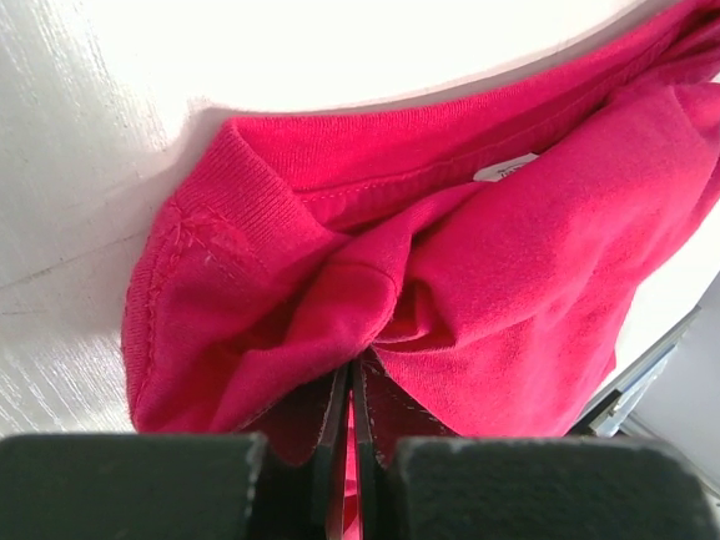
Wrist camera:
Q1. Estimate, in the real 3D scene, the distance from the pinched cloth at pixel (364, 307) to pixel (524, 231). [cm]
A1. My estimate is 5.0 cm.

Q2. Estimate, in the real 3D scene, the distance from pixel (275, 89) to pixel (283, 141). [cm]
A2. My estimate is 1.1 cm.

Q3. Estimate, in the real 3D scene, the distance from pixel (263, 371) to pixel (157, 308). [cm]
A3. My estimate is 2.4 cm.

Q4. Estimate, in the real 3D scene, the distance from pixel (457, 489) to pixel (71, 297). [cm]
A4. My estimate is 9.5 cm.

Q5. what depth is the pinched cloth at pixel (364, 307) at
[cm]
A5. Approximately 11.1 cm.

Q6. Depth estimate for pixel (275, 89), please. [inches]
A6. Approximately 4.0 in.

